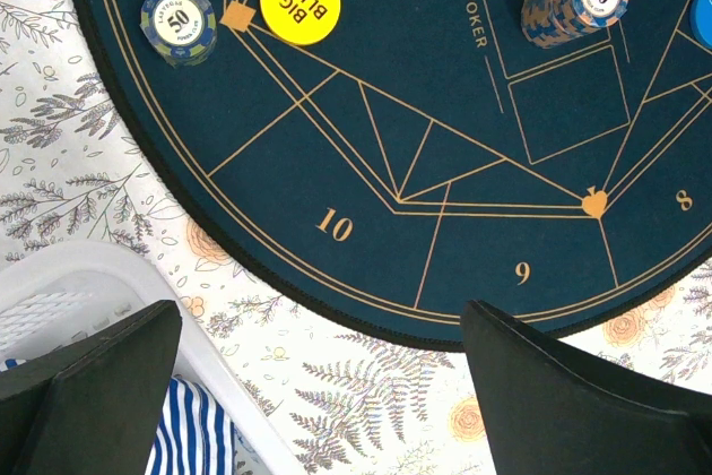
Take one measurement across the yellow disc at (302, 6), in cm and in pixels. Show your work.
Physical size ~ 5.0 cm
Edge pixels: (260, 6), (340, 6)
Apparent size = 340 - 260 = 80 px
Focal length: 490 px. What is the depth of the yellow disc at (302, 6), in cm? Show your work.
Distance = focal length * physical size / apparent size = 490 * 5.0 / 80 = 30.6 cm
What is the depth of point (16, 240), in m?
0.296
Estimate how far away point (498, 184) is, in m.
0.348
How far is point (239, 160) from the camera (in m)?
0.311
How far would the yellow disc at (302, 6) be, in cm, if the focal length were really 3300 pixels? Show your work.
Distance = focal length * physical size / apparent size = 3300 * 5.0 / 80 = 206.2 cm
